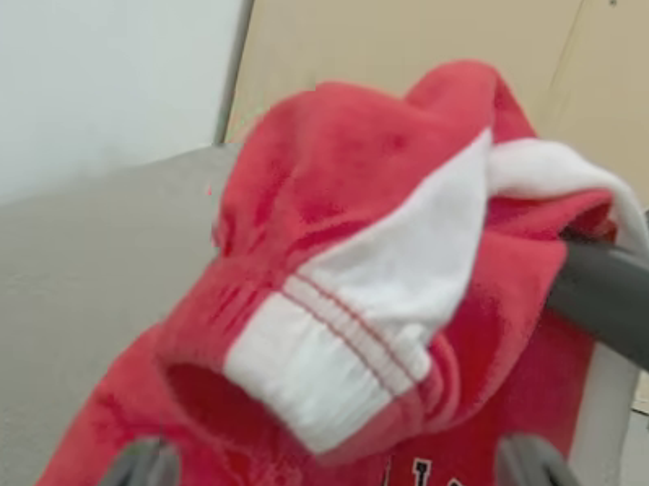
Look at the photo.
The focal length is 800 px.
Of point (578, 25) and point (335, 161), the one nearer the lens is point (335, 161).
Point (524, 311) and point (30, 98) differ in depth, and the closer of them is point (524, 311).
Depth-wise, of point (394, 145) and point (98, 93), the nearer is point (394, 145).
The camera sees point (407, 160) at a depth of 141 mm.
The estimated distance from point (394, 145) to point (98, 93) is 1117 mm.
